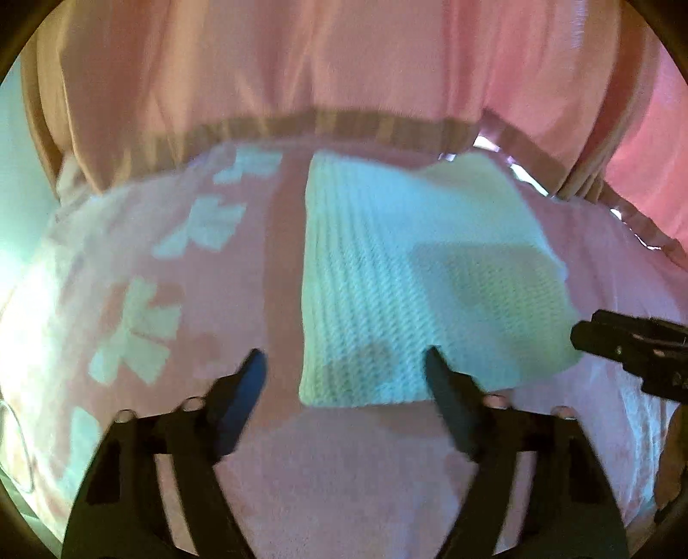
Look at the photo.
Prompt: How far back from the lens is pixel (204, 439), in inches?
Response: roughly 2.4 in

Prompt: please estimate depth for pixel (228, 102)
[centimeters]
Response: roughly 28.3 cm

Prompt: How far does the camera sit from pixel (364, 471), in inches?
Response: roughly 5.3 in

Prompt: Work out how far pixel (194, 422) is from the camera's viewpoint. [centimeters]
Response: roughly 6.3 cm

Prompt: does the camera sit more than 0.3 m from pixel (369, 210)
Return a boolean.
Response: false

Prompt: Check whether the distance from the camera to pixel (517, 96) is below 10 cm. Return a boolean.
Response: false

